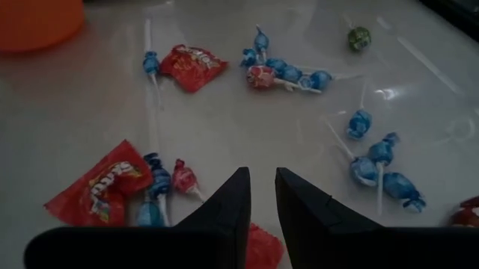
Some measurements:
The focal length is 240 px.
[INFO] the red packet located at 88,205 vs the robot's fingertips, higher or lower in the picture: Lower
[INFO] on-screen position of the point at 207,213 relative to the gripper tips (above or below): Below
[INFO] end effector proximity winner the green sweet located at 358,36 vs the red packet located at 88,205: The red packet
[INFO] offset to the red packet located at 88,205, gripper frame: Left by 13.2 cm, then down by 6.3 cm, then forward by 6.4 cm
